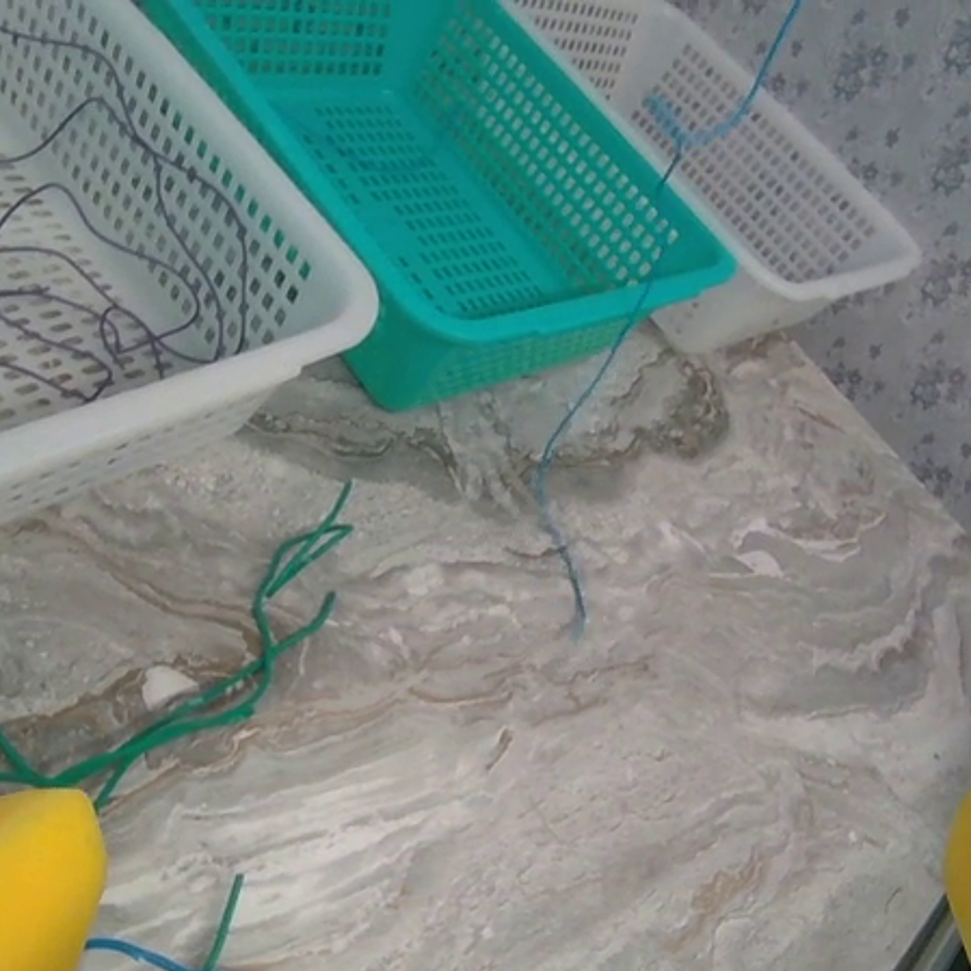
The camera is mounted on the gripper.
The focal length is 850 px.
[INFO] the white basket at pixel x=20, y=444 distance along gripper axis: 0.177 meters
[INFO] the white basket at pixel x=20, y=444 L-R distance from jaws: Left 0.156 meters
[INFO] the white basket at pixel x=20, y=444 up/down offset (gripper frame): Down 0.020 meters
